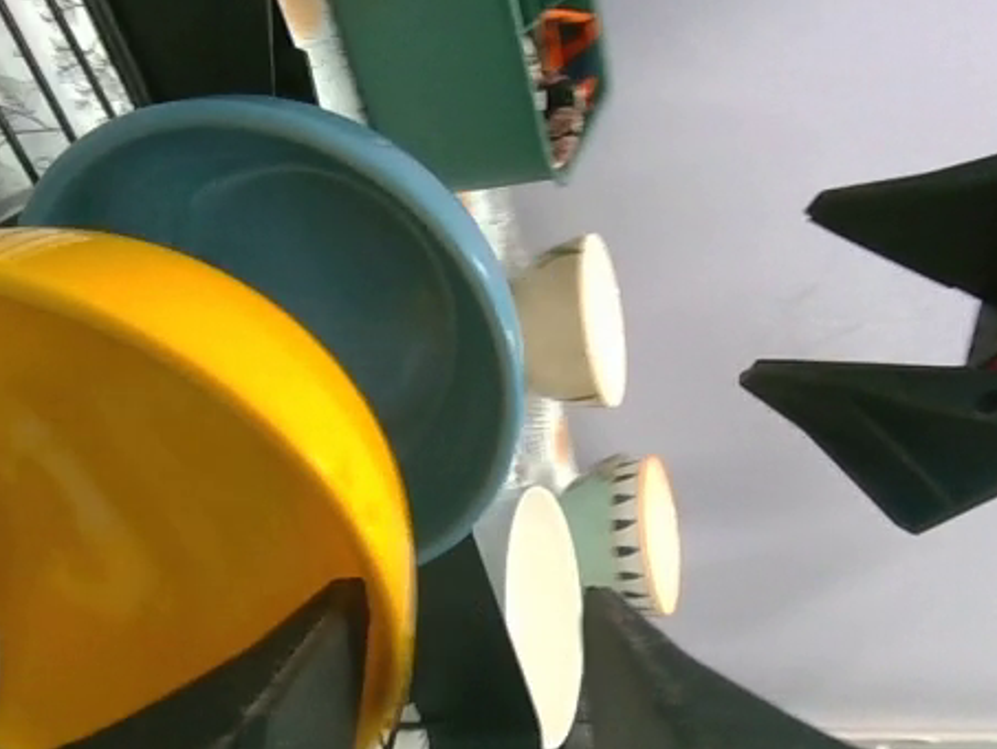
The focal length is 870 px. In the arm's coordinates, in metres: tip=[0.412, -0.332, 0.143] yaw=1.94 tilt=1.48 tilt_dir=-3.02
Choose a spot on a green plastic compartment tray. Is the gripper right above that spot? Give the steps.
Green plastic compartment tray: pixel (432, 27)
Where the gripper would land: (160, 634)
Gap right in the picture: about 0.092 m
Gap up in the picture: about 0.291 m
Picture right, in the arm's axes = (cos(yaw), sin(yaw)) = (cos(1.94), sin(1.94)) = (-0.361, 0.933)
Picture up, in the arm's axes = (-sin(yaw), cos(yaw)) = (-0.933, -0.361)
Move = gap right * picture right + gap up * picture up = 0.092 * (-0.361, 0.933) + 0.291 * (-0.933, -0.361) = (-0.305, -0.019) m
Target = tip + move = (0.412, -0.332) + (-0.305, -0.019) = (0.107, -0.351) m
Distance to move = sqrt((-0.305)^2 + (-0.019)^2) = 0.306 m
Lined up (within 0.02 m)? 0.306 >= 0.02, so no
